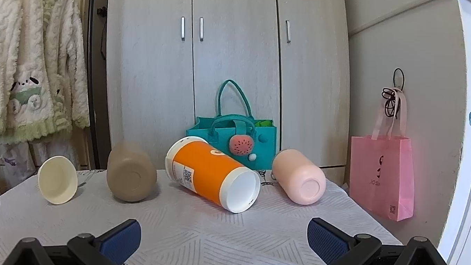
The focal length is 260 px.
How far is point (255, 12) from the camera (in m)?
0.906
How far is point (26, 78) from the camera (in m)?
0.576
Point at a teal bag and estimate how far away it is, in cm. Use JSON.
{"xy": [213, 126], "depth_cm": 75.8}
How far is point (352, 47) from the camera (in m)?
1.004
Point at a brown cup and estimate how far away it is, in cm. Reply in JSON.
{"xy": [132, 172], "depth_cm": 33.7}
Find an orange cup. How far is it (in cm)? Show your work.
Position in the image: (195, 165)
Edge pixels: (201, 196), (223, 153)
Apparent size = √((223 - 201)² + (196 - 153)²) = 48 px
Actual size ≈ 6.6 cm
Depth = focal length · actual size / apparent size = 260 · 6.6 / 48 = 35.8 cm
